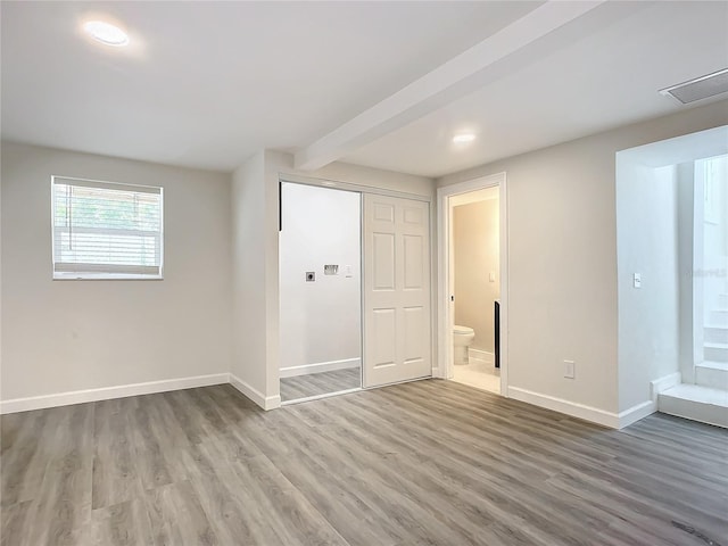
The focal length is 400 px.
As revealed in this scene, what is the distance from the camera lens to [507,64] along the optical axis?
1984 mm

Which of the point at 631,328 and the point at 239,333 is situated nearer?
the point at 631,328

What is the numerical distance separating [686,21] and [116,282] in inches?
185

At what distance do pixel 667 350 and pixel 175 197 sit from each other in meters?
5.12

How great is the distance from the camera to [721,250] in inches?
151

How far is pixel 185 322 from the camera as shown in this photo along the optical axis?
439 cm

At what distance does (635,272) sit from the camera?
132 inches

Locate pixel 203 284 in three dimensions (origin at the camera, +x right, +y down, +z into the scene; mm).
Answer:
(-1794, 133, 4492)

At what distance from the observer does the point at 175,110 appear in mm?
2855

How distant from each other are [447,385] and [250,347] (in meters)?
2.16

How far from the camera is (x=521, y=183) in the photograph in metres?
3.87

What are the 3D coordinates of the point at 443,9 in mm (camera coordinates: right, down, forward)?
(349, -1161, 1777)

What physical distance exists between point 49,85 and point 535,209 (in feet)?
12.4

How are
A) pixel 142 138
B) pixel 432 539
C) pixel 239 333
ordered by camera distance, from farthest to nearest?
pixel 239 333 > pixel 142 138 > pixel 432 539

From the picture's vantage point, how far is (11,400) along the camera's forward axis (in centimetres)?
356

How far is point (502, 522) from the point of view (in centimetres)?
195

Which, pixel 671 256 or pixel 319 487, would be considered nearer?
pixel 319 487

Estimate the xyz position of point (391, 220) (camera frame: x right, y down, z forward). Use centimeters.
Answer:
(31, -59, 452)

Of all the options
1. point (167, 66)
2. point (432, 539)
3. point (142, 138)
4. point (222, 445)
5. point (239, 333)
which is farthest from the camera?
point (239, 333)

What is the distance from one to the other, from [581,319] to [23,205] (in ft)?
16.4

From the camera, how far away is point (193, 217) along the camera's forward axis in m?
4.45

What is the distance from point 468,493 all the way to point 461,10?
7.91 ft

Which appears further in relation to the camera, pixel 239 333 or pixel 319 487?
pixel 239 333
